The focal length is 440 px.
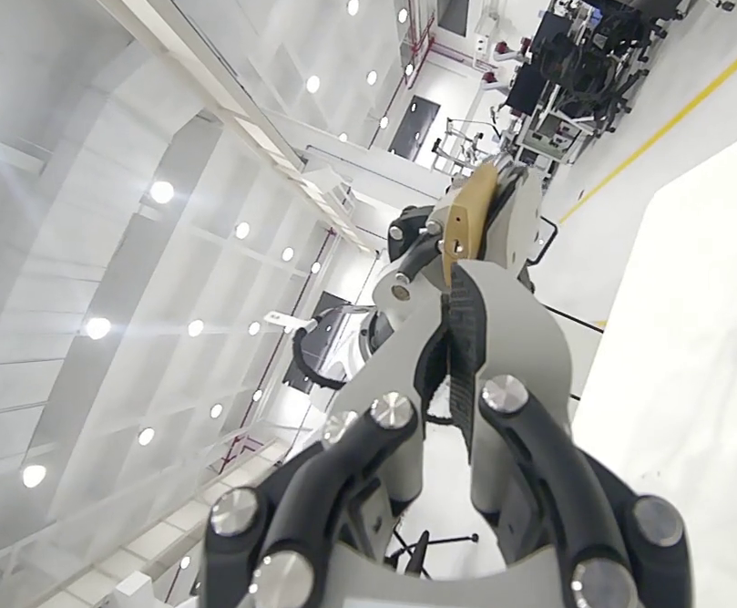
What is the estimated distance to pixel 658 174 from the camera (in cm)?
238.7

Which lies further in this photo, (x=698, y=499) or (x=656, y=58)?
(x=656, y=58)

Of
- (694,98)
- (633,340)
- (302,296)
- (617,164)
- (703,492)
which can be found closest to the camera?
(703,492)

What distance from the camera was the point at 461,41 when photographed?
7246mm

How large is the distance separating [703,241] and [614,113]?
14.736ft

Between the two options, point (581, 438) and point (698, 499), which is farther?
point (581, 438)

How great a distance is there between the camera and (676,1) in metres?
2.741

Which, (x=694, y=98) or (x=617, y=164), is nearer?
(x=694, y=98)

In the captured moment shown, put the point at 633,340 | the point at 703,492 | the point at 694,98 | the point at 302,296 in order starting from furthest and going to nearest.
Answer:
1. the point at 302,296
2. the point at 694,98
3. the point at 633,340
4. the point at 703,492

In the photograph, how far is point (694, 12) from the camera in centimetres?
269.9

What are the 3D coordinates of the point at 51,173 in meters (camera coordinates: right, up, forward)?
(-2.604, 1.075, 3.694)

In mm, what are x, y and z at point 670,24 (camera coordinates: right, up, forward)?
(2607, 2444, 3282)

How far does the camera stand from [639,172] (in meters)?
2.743

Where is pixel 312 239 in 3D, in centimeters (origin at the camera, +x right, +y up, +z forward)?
(-92.5, 115.0, 766.0)

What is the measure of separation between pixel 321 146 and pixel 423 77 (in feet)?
10.015

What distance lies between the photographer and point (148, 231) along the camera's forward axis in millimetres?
4892

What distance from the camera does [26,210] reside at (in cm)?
369.9

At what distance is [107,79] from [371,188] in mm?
3136

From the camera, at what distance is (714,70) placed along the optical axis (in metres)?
2.066

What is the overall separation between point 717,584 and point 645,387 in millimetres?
204

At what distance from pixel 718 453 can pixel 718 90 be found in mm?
2591

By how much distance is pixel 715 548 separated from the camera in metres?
0.248

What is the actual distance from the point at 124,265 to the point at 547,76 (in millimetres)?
4797
